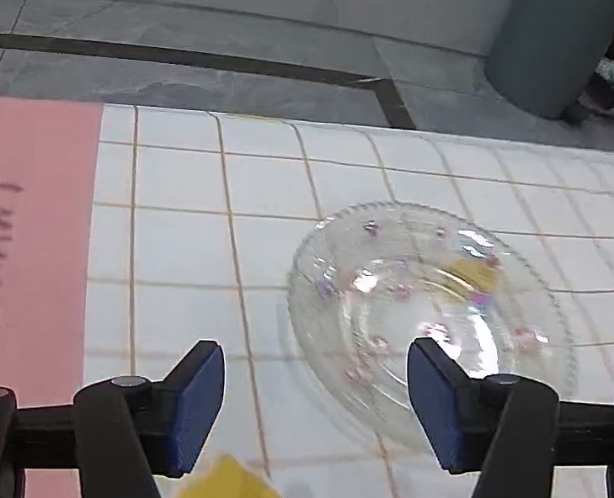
Does the surface at (161, 185) appear deeper in the image than the surface at (381, 467)?
Answer:
yes
20 cm — is the surface at (183, 178) closer than that to the camera?
Answer:
no
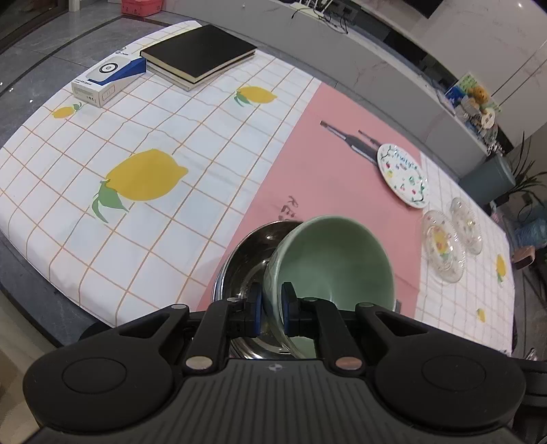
Does the surface at (469, 230) appear deeper in the image than the surface at (337, 46)?
Answer:
no
20 cm — is the surface at (474, 306) closer than that to the camera?
Answer:
no
